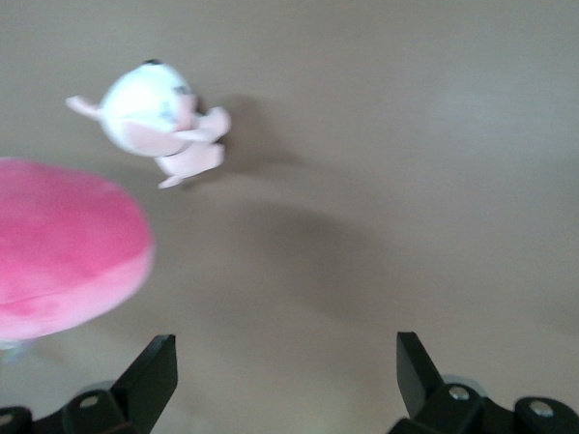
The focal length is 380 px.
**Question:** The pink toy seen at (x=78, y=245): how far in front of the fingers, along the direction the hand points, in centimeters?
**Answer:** 12cm

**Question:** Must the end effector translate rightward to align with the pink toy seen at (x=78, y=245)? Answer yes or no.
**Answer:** no

